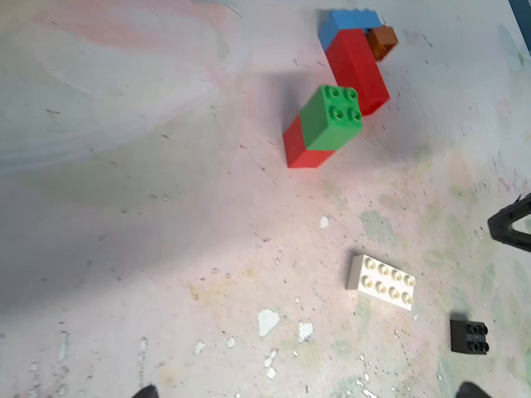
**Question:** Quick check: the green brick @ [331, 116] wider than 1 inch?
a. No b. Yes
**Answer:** b

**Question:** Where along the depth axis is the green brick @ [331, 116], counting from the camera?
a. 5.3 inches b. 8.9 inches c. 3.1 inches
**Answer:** b

